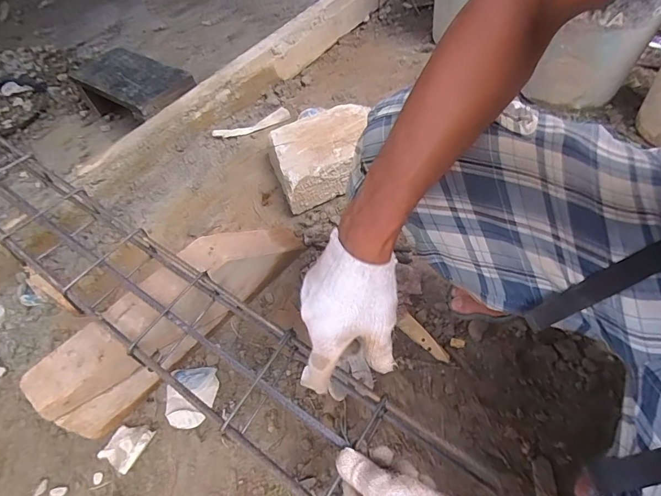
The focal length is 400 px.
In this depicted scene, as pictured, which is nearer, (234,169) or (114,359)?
(114,359)

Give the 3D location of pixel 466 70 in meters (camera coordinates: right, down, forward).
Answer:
(0.110, -0.143, 0.322)

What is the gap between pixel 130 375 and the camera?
0.605 metres

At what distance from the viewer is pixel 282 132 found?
0.914 metres

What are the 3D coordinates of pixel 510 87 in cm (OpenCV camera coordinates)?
(15.4, -13.7, 34.1)

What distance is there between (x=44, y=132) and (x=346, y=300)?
1.353 m

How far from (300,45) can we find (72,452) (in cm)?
111.1

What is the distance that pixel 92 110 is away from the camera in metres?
1.302

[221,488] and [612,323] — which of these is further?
[221,488]

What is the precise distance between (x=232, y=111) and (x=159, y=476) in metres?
0.831

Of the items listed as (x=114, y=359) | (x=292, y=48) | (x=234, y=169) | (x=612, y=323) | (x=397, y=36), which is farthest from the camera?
(x=397, y=36)

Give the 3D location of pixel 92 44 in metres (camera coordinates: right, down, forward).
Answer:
(-0.920, -0.788, 1.563)

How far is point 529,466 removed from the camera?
0.569 metres

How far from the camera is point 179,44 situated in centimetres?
152.8

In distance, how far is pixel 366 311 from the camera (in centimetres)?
35.4

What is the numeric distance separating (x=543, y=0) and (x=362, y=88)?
0.926 m

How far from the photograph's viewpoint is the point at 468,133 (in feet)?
1.158

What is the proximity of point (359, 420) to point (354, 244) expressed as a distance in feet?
1.275

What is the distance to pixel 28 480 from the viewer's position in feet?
2.007

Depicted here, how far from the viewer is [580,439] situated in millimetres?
584

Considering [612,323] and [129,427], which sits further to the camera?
[129,427]

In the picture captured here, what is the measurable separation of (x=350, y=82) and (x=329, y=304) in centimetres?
100.3

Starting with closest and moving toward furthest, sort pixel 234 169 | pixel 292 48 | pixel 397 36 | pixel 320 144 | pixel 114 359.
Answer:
pixel 114 359 < pixel 320 144 < pixel 234 169 < pixel 292 48 < pixel 397 36
